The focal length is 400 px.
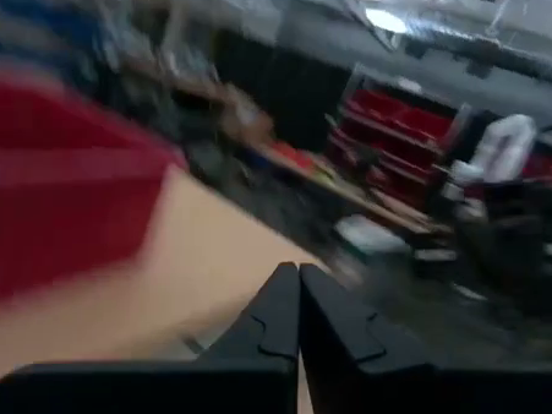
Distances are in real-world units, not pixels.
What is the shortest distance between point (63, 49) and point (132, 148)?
3.961 metres

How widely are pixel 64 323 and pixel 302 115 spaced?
3.820 meters

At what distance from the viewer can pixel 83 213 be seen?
0.551 meters

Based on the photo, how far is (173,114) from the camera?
3889 millimetres

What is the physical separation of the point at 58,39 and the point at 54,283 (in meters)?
4.112

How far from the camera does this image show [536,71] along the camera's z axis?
356.5 cm

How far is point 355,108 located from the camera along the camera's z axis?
3.972m

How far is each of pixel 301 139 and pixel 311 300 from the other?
4.116 meters

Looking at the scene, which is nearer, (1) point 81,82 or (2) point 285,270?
(2) point 285,270

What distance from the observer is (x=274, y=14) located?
4547 mm

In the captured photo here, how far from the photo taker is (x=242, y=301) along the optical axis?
0.743 m

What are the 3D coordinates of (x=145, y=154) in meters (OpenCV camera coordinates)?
(-0.215, -0.085, 0.647)

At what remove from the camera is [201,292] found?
72.3cm

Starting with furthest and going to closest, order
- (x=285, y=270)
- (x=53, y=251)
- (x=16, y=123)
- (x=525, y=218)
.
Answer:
(x=16, y=123) > (x=53, y=251) > (x=525, y=218) > (x=285, y=270)

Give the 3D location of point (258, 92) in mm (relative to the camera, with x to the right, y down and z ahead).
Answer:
(-188, -1232, 4297)

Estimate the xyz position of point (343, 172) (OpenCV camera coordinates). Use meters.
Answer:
(0.504, -0.261, 3.000)

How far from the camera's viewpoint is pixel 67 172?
0.505 metres

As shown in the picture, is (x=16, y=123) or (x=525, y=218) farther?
(x=16, y=123)

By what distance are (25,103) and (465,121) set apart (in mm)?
3643

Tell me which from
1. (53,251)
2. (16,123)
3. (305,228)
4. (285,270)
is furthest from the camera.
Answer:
(305,228)

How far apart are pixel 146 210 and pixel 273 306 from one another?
624 millimetres

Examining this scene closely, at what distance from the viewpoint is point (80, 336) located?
509 mm

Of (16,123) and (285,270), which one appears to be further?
(16,123)
